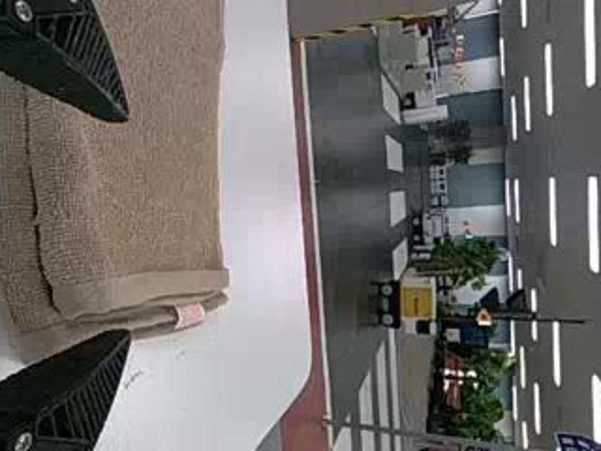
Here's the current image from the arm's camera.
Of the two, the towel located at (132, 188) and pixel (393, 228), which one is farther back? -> Pixel (393, 228)
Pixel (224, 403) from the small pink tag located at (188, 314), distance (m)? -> 0.13 metres
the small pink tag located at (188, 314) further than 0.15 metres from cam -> Yep
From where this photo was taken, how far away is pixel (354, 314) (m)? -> 4.18 metres
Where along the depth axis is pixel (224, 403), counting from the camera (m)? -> 0.36 metres
